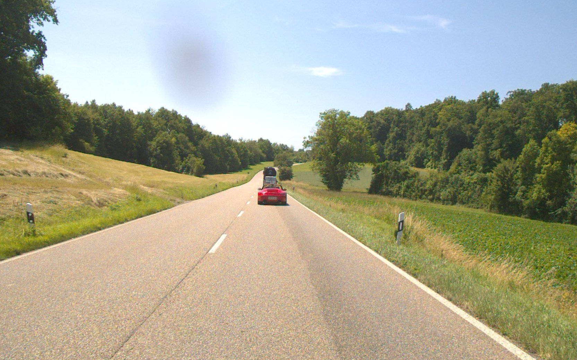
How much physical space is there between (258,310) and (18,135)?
81.5m

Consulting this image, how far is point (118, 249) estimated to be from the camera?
40.4 feet

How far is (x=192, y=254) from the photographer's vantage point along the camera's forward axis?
38.5ft

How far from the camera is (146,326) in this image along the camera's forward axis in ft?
19.4

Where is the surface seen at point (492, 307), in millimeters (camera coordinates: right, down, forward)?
(2407, 1439, 6613)

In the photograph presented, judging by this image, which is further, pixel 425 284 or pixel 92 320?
pixel 425 284

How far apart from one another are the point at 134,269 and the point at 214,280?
1.87 metres

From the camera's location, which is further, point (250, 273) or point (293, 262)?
point (293, 262)

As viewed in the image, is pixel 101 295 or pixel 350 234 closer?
pixel 101 295

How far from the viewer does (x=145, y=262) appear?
1050 centimetres

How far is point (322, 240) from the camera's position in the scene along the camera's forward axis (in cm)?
1481

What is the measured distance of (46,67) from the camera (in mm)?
72095

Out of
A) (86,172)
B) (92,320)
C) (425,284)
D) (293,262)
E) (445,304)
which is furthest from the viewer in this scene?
(86,172)

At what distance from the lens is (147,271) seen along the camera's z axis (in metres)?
9.42

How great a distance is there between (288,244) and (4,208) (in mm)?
10003

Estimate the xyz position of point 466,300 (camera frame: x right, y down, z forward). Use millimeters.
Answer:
(2343, 1512, 7375)

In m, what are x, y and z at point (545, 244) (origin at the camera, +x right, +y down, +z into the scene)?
(18.12, 4.33, 39.32)

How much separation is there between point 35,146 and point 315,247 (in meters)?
58.7

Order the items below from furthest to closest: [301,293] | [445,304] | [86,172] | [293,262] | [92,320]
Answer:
[86,172]
[293,262]
[301,293]
[445,304]
[92,320]

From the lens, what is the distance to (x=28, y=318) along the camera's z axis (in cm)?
620

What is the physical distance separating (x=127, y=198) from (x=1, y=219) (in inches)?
534

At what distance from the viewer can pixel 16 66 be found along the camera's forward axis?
68.6 metres

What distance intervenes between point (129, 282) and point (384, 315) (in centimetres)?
404
